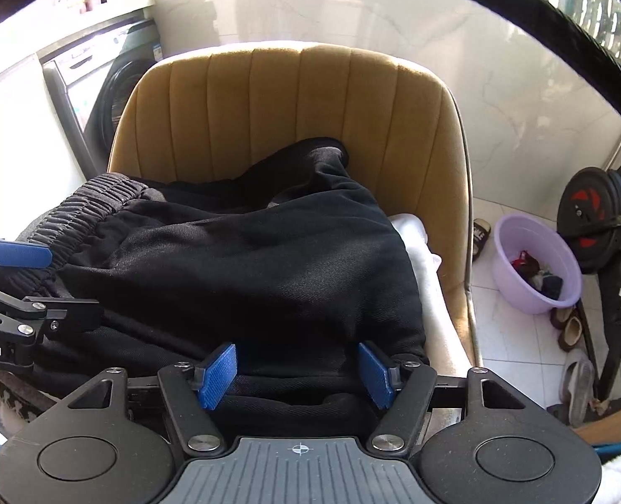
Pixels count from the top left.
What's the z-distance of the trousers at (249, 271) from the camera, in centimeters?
16.1 cm
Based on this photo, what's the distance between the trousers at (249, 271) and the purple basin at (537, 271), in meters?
1.375 m
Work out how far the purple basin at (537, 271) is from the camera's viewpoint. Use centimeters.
108.3 cm
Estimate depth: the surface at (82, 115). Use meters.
0.758 m
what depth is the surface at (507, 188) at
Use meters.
1.329 m
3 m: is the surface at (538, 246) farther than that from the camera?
nope
